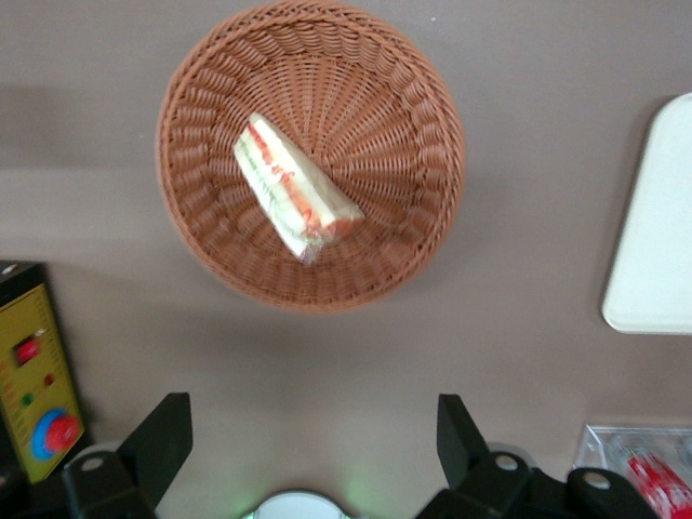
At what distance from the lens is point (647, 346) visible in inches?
20.35

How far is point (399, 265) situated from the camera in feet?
1.45

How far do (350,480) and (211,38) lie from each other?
1.932 feet

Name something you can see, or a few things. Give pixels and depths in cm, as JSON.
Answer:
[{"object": "cream rectangular tray", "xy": [654, 238], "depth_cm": 46.4}, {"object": "reddish-brown wicker basket", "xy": [411, 217], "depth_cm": 44.3}, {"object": "yellow button box", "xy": [39, 377], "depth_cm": 49.6}, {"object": "sandwich", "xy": [291, 195], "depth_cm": 35.7}]

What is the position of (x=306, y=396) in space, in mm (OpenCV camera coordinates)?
(-57, 176, 563)

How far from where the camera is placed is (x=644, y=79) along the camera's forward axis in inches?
16.01

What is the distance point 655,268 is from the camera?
47.7 centimetres

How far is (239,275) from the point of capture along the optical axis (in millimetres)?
449

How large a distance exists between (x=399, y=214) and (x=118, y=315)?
0.37 m

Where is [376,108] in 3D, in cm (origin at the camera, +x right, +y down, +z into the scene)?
(2.7, -15.4, 41.3)

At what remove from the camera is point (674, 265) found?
0.48m

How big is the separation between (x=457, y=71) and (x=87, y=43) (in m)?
0.37

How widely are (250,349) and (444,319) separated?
249 mm

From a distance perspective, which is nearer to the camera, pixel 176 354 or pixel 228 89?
pixel 228 89

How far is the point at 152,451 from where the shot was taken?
11.9 cm

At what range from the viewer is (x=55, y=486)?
10.1 cm

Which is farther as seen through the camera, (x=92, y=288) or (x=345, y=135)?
(x=92, y=288)

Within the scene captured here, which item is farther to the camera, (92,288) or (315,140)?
(92,288)
